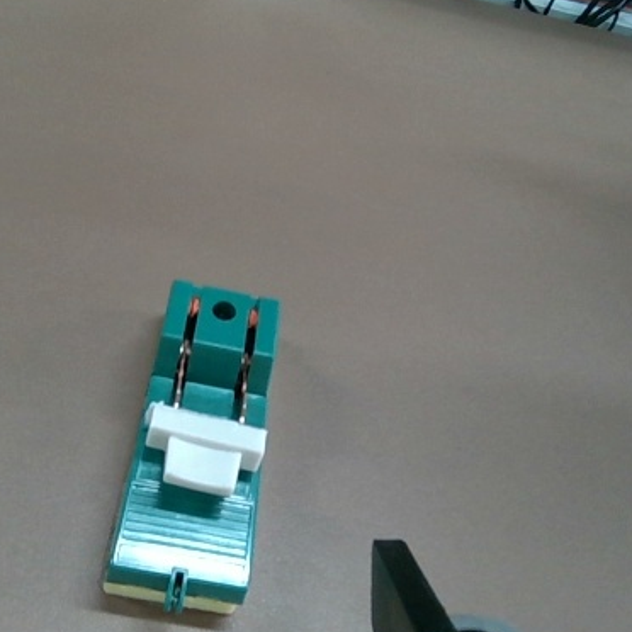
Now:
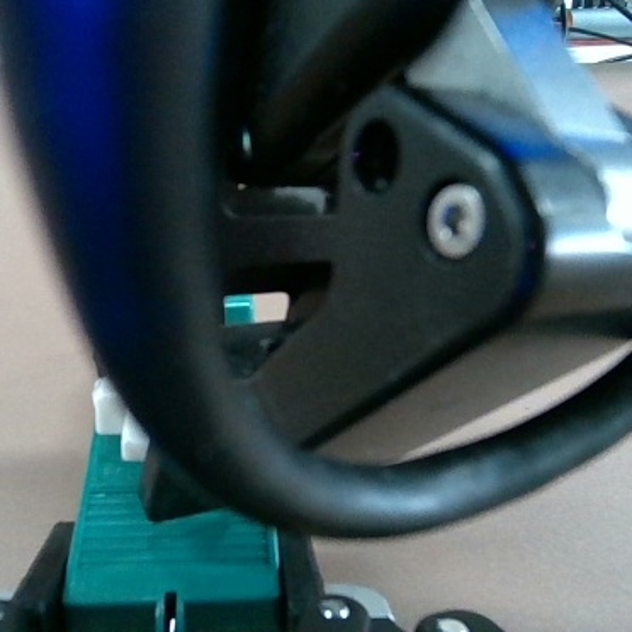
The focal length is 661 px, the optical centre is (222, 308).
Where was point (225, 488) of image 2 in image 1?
moved
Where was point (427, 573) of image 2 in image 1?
[344, 564]
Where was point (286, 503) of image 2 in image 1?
moved
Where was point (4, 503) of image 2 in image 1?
[63, 443]
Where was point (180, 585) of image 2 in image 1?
[187, 566]
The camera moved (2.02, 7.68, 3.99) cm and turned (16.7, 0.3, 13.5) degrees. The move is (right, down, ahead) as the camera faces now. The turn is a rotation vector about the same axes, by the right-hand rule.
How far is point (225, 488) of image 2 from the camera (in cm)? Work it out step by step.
Match in image 1: it moved, so can't triangulate
Depth by eye: about 7.4 cm
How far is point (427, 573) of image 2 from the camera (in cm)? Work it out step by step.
Match in image 1: (344, 564)
Lens distortion: small
With the camera's turn undone = (344, 564) rotated by (-16.7, -0.3, -13.5) degrees = (452, 774)
Parallax in y = 774 - 573 = 201 px
Pixels from centre = 774 - 308 = 466 px
Depth = (focal length * move down - pixels from centre * move ahead) / parallax = (661 * 7.68 - 466 * 3.99) / 201 = (5076.48 - 1859.34) / 201 = 3217.14 / 201 = 16.0 cm
